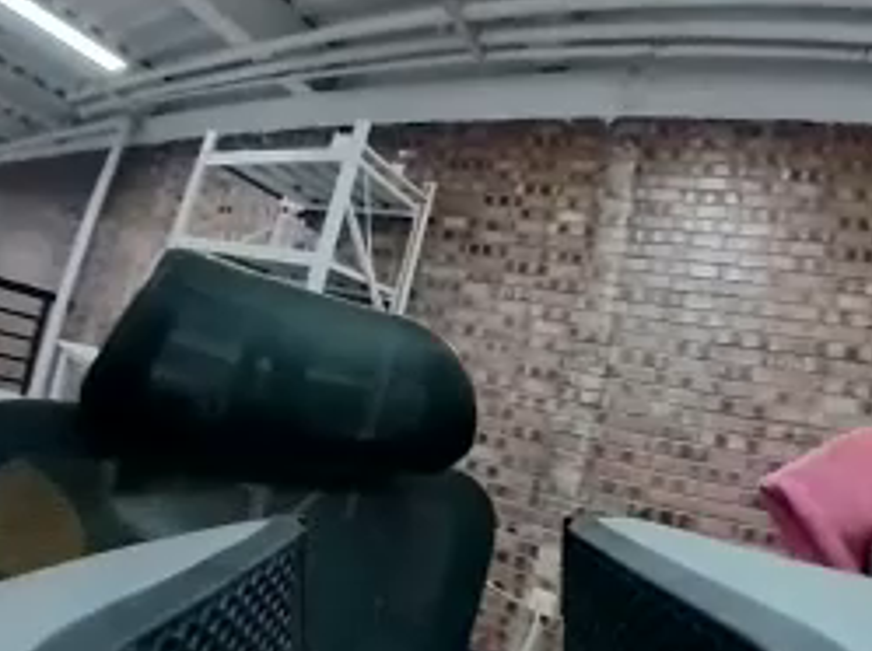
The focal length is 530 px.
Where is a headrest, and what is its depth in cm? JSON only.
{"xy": [225, 372], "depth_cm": 38.3}
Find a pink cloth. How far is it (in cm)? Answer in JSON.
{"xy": [863, 488], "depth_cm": 18.6}
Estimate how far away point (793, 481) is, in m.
0.205
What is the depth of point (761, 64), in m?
1.965
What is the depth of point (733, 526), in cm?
155.1
